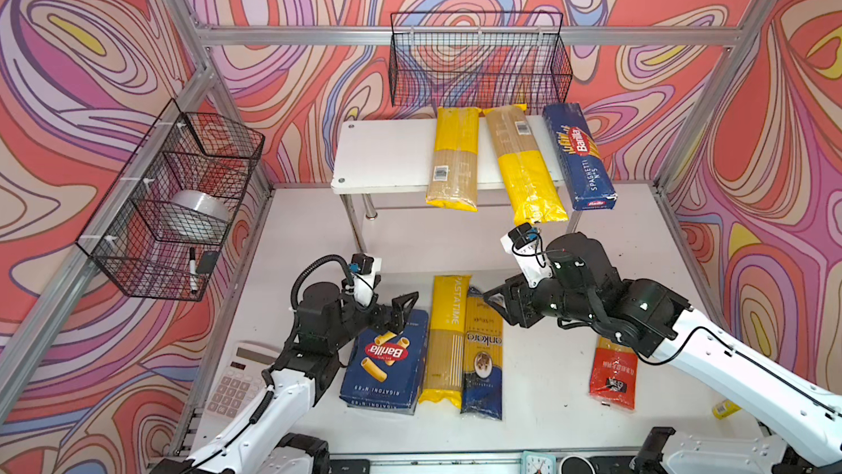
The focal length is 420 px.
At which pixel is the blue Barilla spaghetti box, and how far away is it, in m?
(591, 189), 0.690 m
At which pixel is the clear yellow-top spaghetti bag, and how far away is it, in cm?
(454, 185), 72.4 cm
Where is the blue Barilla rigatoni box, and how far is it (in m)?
(383, 373), 0.812 m
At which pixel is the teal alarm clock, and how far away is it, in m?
(538, 469), 0.748 m
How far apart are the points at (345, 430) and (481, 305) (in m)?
0.383
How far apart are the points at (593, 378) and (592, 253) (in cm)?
47.5
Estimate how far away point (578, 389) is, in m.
0.858
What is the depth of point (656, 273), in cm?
104.8
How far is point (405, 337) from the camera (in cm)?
85.4
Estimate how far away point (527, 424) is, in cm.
82.0
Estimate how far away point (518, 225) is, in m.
0.627
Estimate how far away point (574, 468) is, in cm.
71.8
